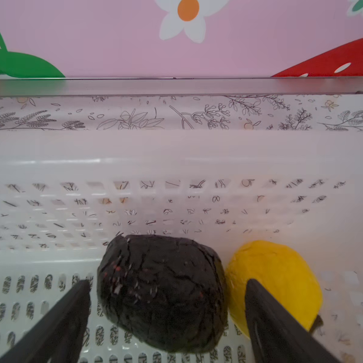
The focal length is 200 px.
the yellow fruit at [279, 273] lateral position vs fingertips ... Right 61 millimetres
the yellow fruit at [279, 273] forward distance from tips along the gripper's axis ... 13 millimetres
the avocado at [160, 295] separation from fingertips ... 3 millimetres
